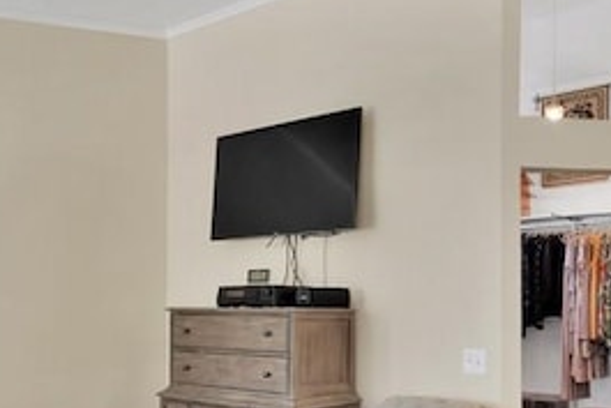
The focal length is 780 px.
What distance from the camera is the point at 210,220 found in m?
5.02

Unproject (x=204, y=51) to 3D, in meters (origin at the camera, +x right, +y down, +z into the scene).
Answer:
(-0.65, -0.97, 5.22)

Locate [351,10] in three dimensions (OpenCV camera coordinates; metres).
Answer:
(0.26, -1.05, 4.38)

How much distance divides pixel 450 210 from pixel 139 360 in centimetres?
245

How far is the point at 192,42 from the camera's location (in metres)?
5.31

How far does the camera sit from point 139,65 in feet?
17.6

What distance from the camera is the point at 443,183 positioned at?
388 centimetres

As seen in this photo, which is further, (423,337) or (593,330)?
(593,330)

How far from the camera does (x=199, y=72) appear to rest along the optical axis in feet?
17.2

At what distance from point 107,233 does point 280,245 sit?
1235mm

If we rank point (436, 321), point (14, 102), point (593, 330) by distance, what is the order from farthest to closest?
point (593, 330) > point (14, 102) > point (436, 321)

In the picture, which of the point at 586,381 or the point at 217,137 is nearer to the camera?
the point at 217,137

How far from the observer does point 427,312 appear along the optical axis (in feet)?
12.7

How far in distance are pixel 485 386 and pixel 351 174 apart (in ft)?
4.31

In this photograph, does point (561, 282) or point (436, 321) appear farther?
point (561, 282)

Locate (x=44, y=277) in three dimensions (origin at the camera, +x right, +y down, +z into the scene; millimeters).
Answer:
(-1597, 468, 4860)

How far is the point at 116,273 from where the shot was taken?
5111 mm

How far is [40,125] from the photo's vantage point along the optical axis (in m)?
4.95

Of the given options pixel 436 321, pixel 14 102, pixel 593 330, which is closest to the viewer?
pixel 436 321

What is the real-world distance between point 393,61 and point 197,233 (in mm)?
1801

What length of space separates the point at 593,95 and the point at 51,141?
449 centimetres

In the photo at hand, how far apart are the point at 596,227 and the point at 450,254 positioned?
136 inches

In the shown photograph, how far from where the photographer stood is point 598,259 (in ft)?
20.4
